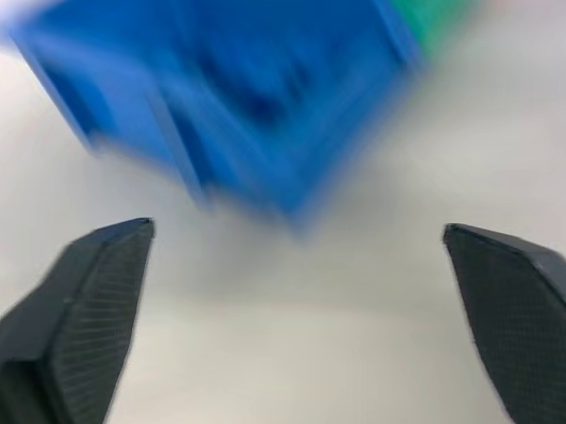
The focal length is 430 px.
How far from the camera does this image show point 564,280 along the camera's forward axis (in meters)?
0.070

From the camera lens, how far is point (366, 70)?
196 mm

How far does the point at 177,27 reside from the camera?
261 mm

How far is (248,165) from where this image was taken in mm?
154

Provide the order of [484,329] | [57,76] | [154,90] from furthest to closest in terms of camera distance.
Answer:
[57,76] → [154,90] → [484,329]

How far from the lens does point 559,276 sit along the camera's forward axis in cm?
7.0

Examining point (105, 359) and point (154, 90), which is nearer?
point (105, 359)

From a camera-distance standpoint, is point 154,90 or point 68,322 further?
point 154,90

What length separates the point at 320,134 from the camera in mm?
174

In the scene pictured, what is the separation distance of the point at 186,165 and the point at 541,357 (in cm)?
14.3

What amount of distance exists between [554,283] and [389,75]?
158mm

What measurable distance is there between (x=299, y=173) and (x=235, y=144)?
2.9cm

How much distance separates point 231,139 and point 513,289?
0.337 feet

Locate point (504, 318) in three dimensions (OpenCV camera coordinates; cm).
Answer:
(4.1, 2.0, 7.9)

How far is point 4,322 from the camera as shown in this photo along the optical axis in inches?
2.37

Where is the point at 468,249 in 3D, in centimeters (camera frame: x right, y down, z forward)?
(4.0, 0.8, 9.4)

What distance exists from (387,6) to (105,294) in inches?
7.42

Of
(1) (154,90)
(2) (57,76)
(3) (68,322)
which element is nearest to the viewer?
(3) (68,322)

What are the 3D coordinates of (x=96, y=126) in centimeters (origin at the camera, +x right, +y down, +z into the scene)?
(-10.3, -4.7, 22.8)

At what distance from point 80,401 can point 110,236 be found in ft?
0.098

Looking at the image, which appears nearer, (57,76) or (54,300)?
(54,300)

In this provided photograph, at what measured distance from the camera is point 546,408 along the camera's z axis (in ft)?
0.224

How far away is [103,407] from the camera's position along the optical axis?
71 mm
